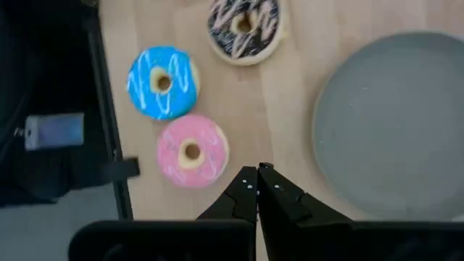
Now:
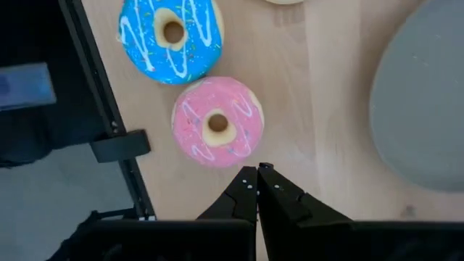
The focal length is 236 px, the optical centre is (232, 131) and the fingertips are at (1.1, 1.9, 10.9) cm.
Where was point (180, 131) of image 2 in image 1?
[160, 155]
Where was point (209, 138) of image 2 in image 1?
[183, 162]
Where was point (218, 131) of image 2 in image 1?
[193, 158]
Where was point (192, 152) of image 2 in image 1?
[168, 172]
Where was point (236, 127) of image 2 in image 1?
[204, 153]
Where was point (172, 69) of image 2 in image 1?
[159, 108]
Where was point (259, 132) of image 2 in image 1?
[224, 159]
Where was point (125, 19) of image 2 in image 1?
[131, 74]
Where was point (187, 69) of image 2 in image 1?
[169, 107]
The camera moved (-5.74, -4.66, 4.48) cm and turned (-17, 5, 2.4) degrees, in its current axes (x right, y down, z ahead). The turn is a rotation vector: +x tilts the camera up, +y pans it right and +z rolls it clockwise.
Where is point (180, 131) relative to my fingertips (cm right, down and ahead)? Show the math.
In image 1: (160, 155)
Lens distortion: small
Corrected for the turn = (160, 155) rotated by (17, -5, -2.4) degrees = (135, 88)
Disparity in x = 135 - 180 = -45 px
Pixels from centre = 135 - 232 = -97 px
Depth = (focal length * move right - pixels from centre * move ahead) / disparity = (236 * (-5.74) - (-97) * 4.48) / (-45) = (-1354.64 - (-434.56)) / (-45) = -920.08 / (-45) = 20.4 cm
Right of the camera = (x - centre x) * depth / focal length = (180 - 232) * 20.4 / 236 = -4.5 cm
Down from the camera = (y - centre y) * depth / focal length = (131 - 131) * 20.4 / 236 = 0.0 cm
From the fingertips = (right, down, depth) - fingertips = (-4.5, 0.0, 20.4) - (1.1, 1.9, 10.9) = (-5.6, -1.9, 9.5) cm
Between the fingers? no
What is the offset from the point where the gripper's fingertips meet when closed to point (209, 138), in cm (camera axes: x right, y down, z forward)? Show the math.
In image 1: (183, 162)
Lens distortion: small
Corrected for the turn = (183, 162) rotated by (17, -5, -2.4) degrees = (161, 94)
Disparity in x = 161 - 209 = -48 px
Pixels from centre = 161 - 232 = -71 px
Depth = (focal length * move right - pixels from centre * move ahead) / disparity = (236 * (-5.74) - (-71) * 4.48) / (-48) = (-1354.64 - (-318.08)) / (-48) = -1036.56 / (-48) = 21.6 cm
Right of the camera = (x - centre x) * depth / focal length = (209 - 232) * 21.6 / 236 = -2.1 cm
Down from the camera = (y - centre y) * depth / focal length = (138 - 131) * 21.6 / 236 = 0.6 cm
From the fingertips = (right, down, depth) - fingertips = (-2.1, 0.6, 21.6) - (1.1, 1.9, 10.9) = (-3.2, -1.3, 10.7) cm
Between the fingers? no
